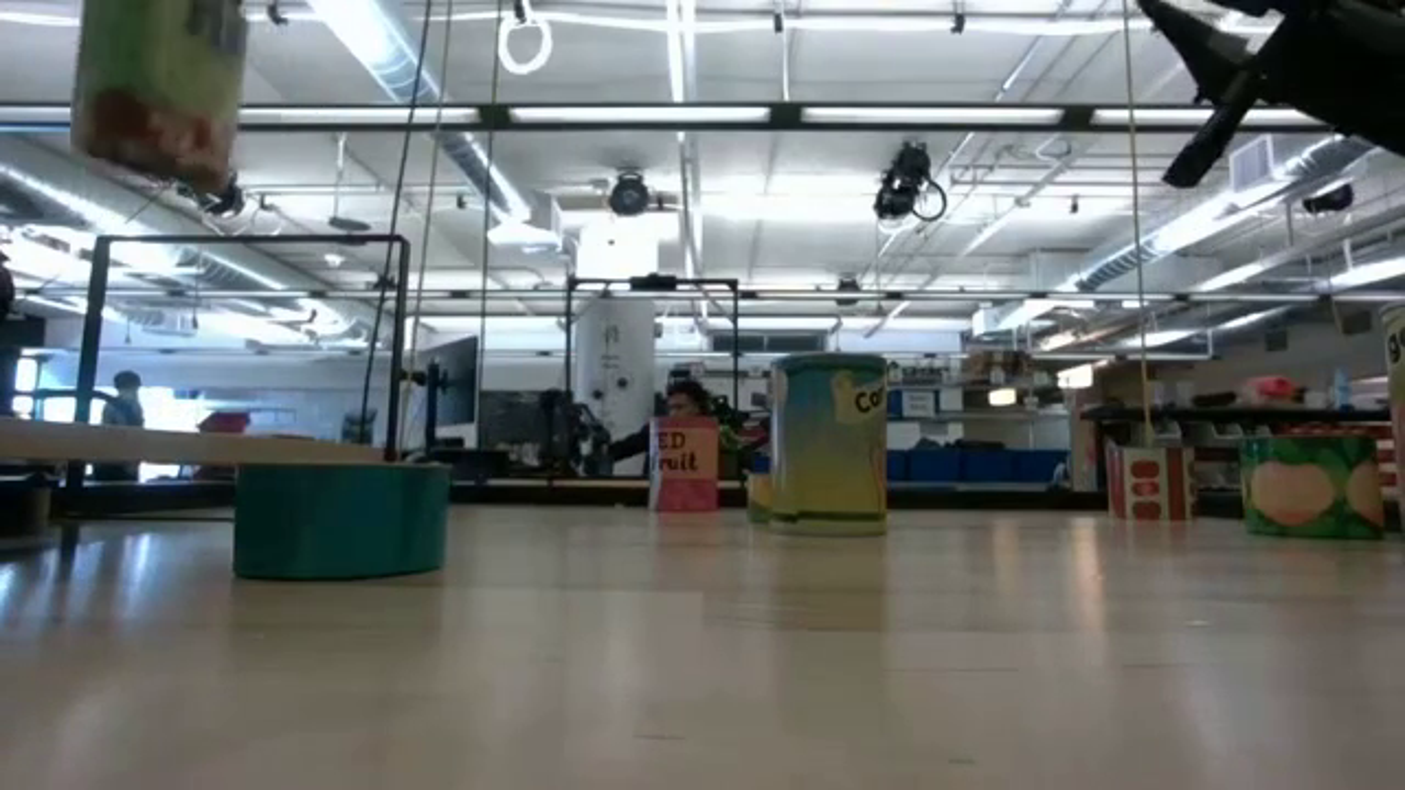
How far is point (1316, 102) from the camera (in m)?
0.409
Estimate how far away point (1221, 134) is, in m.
0.456
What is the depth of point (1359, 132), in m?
0.409
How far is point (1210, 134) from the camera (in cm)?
46.7
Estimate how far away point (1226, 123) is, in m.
0.458
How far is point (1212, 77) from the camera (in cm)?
43.1
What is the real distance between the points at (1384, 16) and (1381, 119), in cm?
5.4
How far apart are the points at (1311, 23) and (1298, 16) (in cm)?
8.0
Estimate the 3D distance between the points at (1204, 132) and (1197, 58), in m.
0.055
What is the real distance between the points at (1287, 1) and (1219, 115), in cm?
7.3
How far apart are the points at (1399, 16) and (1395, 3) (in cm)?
1.0
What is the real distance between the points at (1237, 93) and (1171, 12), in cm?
6.5
